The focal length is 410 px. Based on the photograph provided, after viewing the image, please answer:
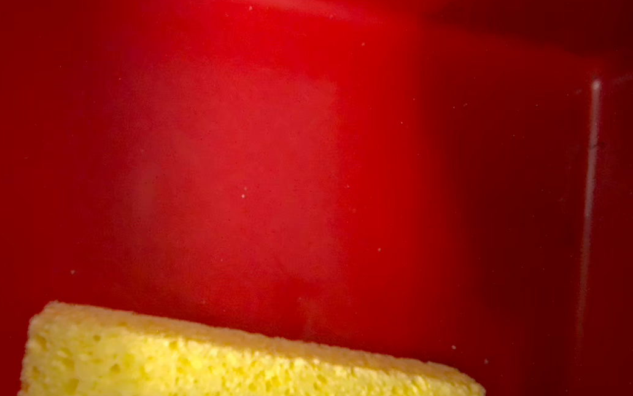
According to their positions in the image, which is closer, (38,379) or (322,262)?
(38,379)

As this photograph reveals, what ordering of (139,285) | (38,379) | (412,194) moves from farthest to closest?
(412,194) > (139,285) > (38,379)

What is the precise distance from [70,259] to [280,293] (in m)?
0.055

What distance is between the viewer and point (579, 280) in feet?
0.451

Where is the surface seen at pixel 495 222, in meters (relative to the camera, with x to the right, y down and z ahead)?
(0.054, 0.007, 0.133)

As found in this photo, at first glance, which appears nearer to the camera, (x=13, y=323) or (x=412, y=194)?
(x=13, y=323)

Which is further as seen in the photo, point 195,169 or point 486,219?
point 486,219

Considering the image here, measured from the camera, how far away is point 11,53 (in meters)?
0.096

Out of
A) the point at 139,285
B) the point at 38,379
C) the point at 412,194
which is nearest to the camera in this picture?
the point at 38,379

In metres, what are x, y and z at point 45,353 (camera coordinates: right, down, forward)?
(-0.060, 0.032, 0.083)

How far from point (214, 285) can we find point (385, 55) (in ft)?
0.256

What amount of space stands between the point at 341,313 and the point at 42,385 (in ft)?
0.248

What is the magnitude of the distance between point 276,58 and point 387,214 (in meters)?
0.052

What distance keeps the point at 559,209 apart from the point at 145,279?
127mm

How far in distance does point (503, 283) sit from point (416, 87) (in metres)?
0.062

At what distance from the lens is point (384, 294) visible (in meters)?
0.122

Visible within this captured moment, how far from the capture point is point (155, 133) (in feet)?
0.347

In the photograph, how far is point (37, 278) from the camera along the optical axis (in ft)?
0.318

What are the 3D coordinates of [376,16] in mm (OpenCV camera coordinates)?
(16, -48, 123)

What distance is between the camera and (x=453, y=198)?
129 mm

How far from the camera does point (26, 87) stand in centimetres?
9.7

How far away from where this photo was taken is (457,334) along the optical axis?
0.128 meters

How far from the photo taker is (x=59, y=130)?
99 mm
